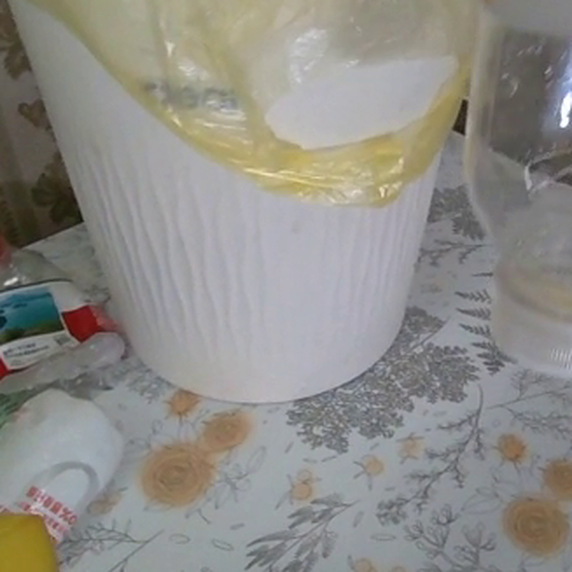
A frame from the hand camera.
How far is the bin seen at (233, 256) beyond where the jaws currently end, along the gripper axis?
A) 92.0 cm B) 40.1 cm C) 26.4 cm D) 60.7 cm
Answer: C
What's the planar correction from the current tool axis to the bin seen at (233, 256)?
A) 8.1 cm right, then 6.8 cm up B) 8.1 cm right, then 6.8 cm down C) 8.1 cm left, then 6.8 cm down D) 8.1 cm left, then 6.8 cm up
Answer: C
